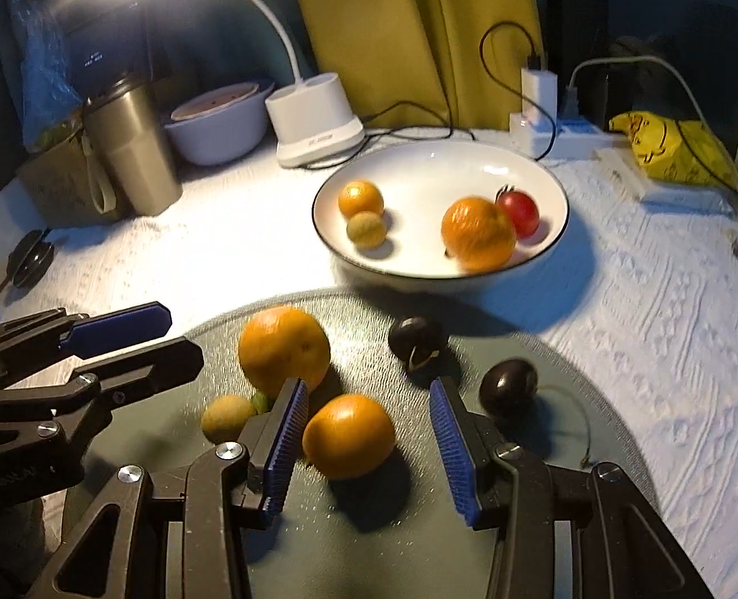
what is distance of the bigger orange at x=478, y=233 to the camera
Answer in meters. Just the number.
0.176
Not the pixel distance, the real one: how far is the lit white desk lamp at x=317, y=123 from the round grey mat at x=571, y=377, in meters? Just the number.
0.359
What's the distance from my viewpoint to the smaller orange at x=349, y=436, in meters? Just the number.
0.121
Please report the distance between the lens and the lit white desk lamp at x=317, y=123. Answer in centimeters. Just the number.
36.1
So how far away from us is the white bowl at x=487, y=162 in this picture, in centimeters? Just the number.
26.6
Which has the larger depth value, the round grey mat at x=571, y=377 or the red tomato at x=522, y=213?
red tomato
